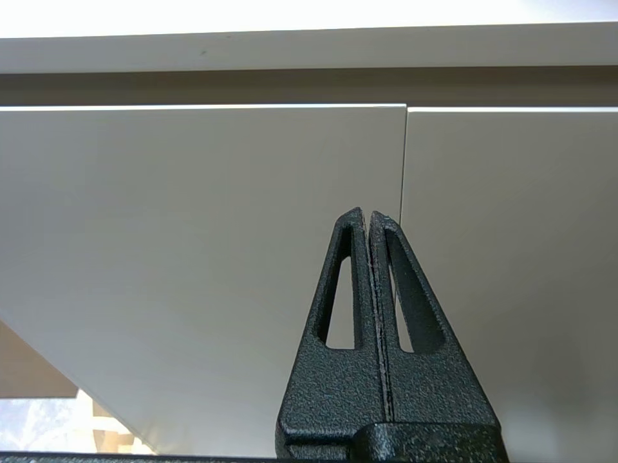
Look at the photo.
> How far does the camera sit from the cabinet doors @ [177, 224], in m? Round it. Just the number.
0.37
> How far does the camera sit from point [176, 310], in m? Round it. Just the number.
0.47
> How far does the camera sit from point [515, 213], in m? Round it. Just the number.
0.31
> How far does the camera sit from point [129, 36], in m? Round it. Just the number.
0.27
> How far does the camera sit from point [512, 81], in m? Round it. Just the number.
0.25
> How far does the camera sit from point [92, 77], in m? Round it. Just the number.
0.30
